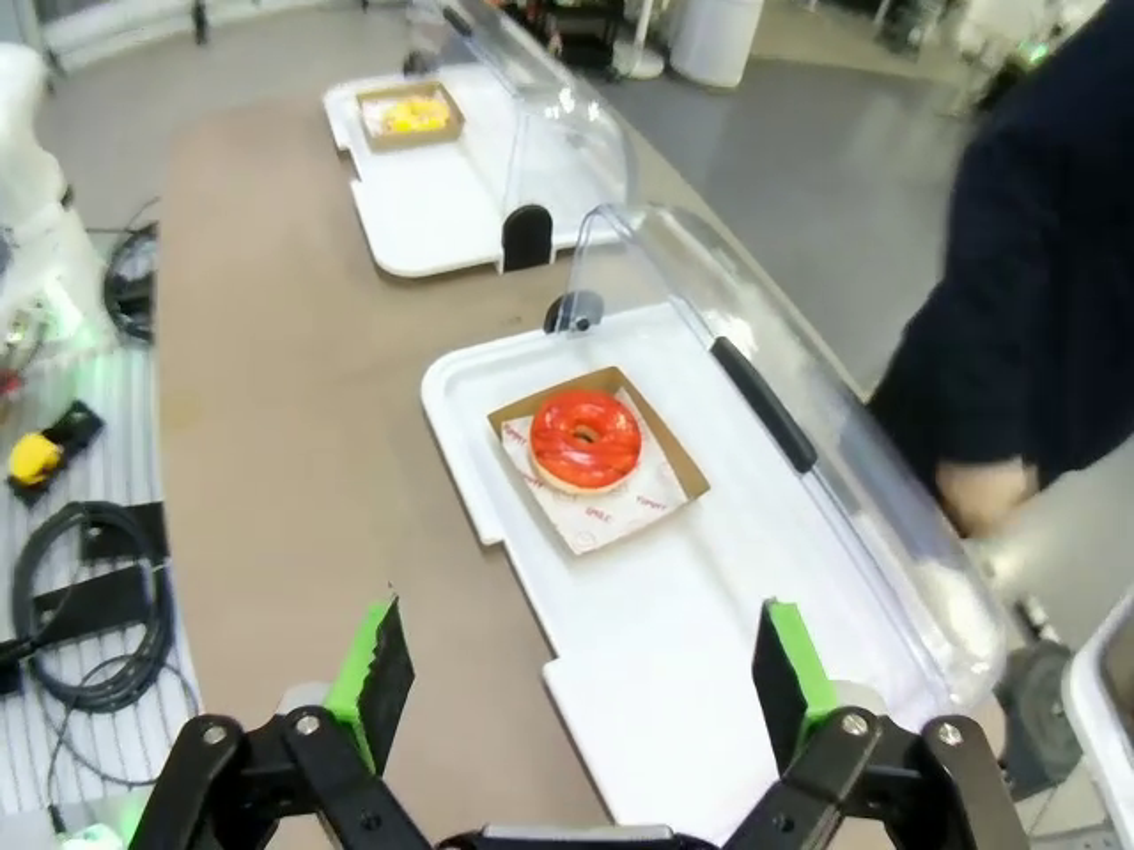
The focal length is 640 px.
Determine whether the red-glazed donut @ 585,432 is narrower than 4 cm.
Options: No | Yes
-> No
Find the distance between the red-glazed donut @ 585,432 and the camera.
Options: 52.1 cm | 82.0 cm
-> 52.1 cm
